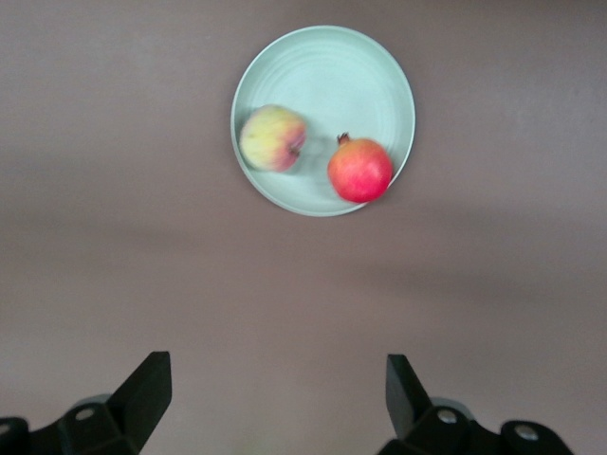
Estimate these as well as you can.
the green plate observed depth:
45.3 cm
